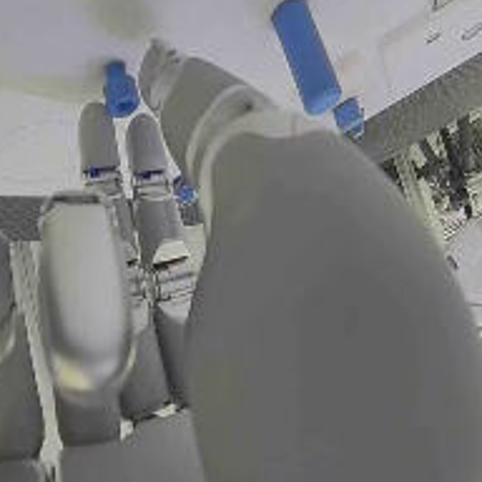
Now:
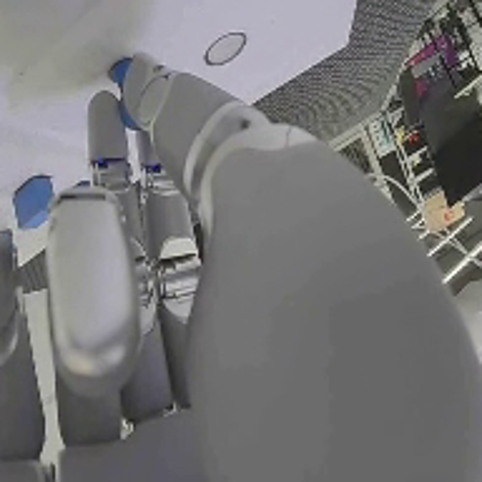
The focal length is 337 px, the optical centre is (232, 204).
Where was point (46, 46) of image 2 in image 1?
[417, 19]
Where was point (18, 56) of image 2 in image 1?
[405, 21]
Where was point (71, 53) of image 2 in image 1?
[421, 25]
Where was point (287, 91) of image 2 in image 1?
[475, 61]
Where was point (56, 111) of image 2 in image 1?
[392, 55]
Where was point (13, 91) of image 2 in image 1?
[388, 39]
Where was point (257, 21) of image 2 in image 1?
out of view
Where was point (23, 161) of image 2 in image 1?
[355, 85]
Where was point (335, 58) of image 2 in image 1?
out of view
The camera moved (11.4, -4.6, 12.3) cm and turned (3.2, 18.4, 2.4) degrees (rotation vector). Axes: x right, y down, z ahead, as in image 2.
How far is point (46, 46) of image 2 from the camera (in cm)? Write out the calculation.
Match in image 1: (417, 19)
Lens distortion: too large to triangulate
Depth by eye: about 10.0 cm
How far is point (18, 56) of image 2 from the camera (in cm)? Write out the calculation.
Match in image 1: (405, 21)
Lens distortion: too large to triangulate
Depth by eye: about 9.7 cm
